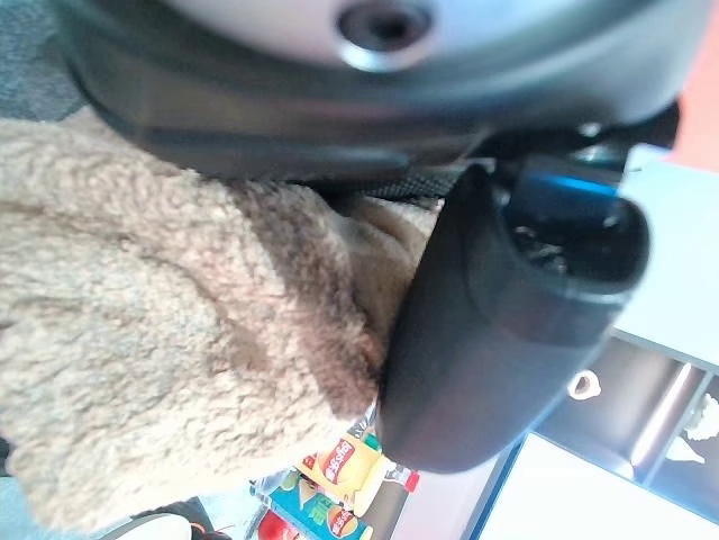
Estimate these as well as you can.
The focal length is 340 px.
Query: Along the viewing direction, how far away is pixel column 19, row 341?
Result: 66 mm
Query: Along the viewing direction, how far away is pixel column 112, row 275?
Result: 67 mm
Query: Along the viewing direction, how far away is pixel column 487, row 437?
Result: 73 mm
